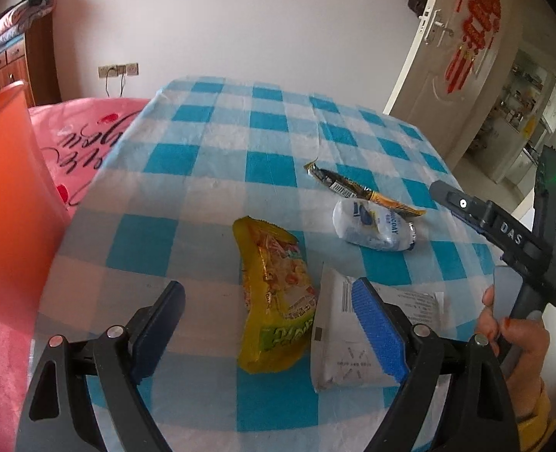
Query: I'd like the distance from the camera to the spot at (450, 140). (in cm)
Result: 128.1 centimeters
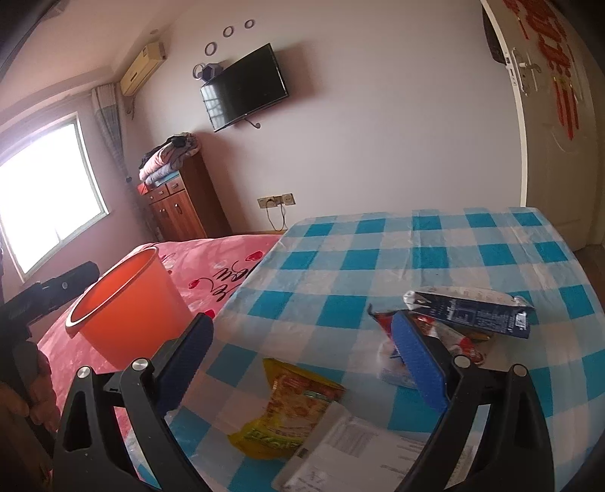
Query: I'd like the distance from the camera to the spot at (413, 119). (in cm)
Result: 107.6 centimeters
